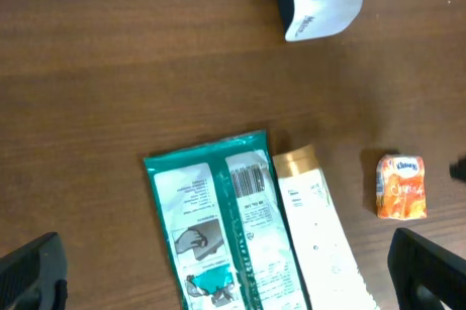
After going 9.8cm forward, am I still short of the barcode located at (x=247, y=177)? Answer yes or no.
Yes
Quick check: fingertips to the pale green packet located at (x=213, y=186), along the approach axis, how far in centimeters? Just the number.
22.9
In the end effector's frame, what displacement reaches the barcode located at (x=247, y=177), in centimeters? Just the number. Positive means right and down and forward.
1.9, 13.7, 24.2
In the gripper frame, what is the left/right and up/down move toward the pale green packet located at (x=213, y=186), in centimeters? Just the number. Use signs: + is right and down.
-1.8, 14.0
